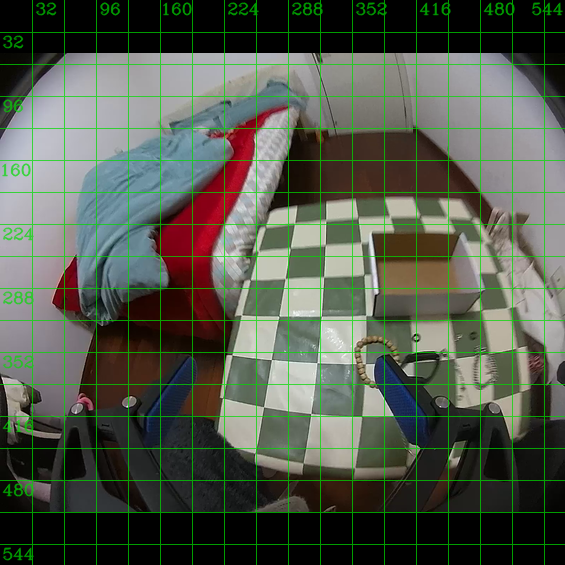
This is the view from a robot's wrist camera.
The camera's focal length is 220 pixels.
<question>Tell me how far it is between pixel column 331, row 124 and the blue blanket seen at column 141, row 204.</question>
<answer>Approximately 208.9 cm.</answer>
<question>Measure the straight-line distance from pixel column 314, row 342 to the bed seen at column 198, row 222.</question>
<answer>Approximately 45.4 cm.</answer>
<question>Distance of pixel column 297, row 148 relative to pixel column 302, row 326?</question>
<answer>Approximately 203.0 cm.</answer>
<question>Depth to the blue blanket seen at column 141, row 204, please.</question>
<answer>Approximately 54.4 cm.</answer>
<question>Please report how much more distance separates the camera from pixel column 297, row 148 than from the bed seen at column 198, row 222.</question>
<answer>Approximately 121.9 cm.</answer>
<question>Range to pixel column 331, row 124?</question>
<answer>Approximately 170.9 cm.</answer>
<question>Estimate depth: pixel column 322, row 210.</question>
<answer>Approximately 50.7 cm.</answer>
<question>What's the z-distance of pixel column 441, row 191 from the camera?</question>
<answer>Approximately 100.1 cm.</answer>
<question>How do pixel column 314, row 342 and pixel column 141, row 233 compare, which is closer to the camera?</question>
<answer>Pixel column 314, row 342.</answer>
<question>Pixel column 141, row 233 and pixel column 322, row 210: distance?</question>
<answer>Approximately 49.8 cm.</answer>
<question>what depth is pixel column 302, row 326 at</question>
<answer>Approximately 36.8 cm.</answer>
